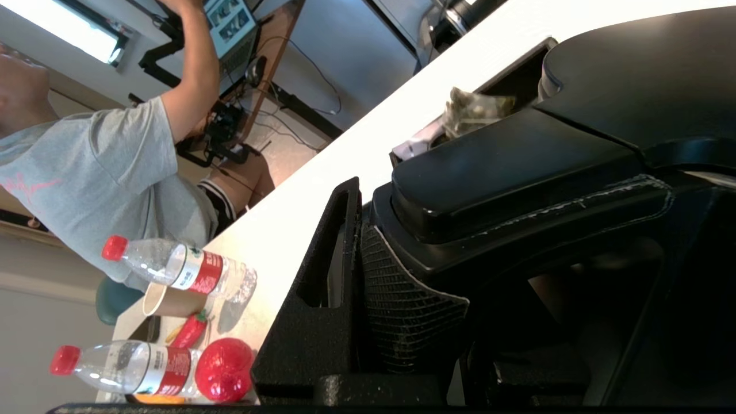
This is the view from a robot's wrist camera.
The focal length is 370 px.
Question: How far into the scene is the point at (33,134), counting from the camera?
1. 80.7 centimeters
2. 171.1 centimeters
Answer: 1

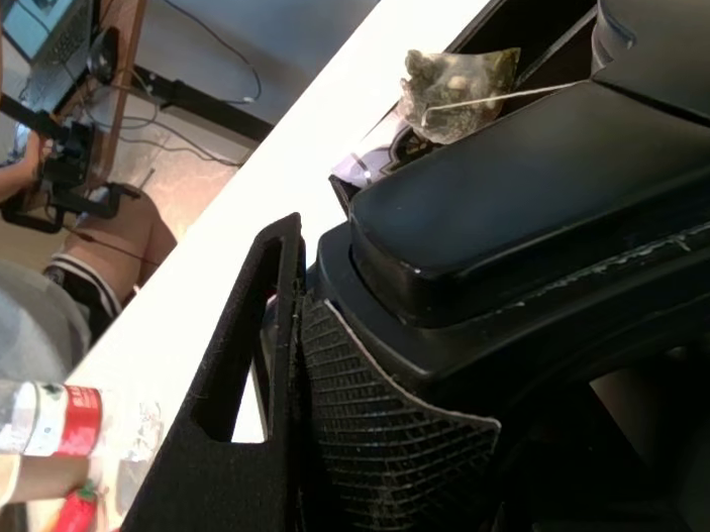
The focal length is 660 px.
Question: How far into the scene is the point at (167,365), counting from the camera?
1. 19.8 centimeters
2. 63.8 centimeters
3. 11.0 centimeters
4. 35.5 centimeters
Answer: 2

